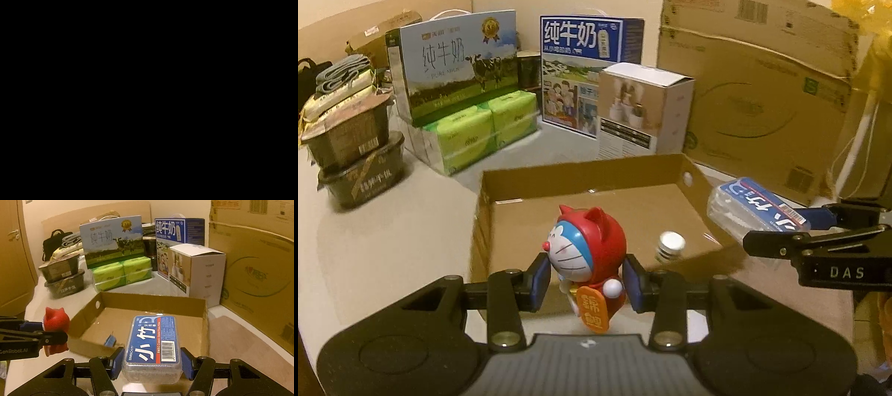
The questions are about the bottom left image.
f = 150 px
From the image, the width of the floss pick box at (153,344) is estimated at 4.6 centimeters.
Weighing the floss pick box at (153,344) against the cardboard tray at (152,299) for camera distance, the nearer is the floss pick box.
